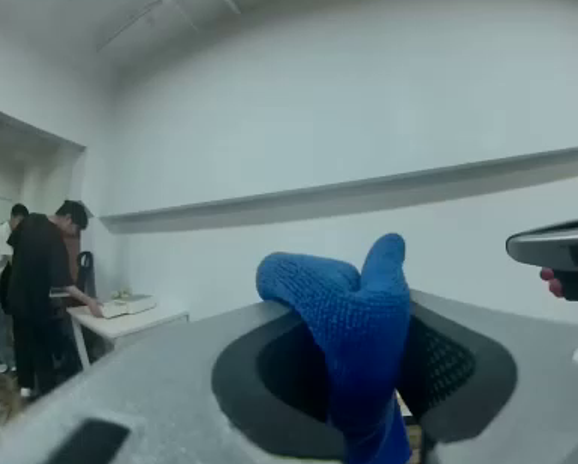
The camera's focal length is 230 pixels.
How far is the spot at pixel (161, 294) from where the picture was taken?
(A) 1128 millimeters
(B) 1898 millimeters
(B) 1898 millimeters
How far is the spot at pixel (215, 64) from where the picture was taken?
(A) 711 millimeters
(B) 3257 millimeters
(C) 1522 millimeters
(C) 1522 millimeters
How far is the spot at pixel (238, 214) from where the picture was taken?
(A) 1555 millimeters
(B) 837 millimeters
(A) 1555 millimeters
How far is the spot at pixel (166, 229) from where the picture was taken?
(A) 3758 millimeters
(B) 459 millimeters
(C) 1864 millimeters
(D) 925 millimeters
(C) 1864 millimeters
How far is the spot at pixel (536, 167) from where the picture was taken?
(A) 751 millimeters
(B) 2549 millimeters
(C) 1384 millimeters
(A) 751 millimeters
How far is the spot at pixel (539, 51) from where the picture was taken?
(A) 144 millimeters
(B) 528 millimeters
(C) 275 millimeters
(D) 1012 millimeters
(B) 528 millimeters
